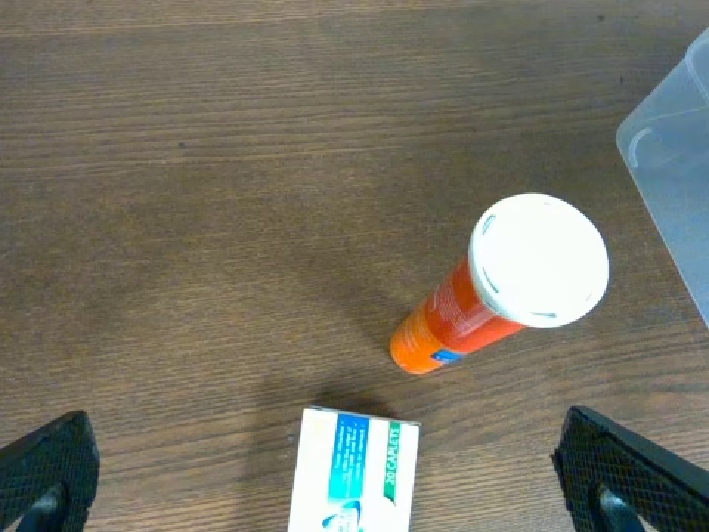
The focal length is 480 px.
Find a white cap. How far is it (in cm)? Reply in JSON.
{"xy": [539, 265], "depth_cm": 11.7}
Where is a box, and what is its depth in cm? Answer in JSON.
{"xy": [355, 470], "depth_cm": 19.9}
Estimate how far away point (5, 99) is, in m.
0.28
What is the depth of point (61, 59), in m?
0.29
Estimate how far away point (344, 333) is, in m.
0.25
